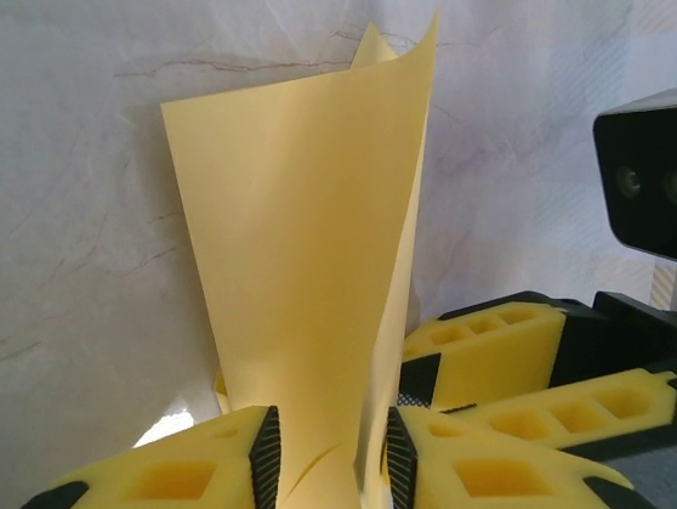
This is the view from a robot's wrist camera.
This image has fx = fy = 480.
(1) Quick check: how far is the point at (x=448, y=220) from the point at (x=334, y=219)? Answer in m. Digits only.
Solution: 0.066
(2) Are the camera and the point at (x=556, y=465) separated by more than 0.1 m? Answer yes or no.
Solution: no
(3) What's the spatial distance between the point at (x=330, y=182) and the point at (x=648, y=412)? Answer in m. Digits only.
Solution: 0.082
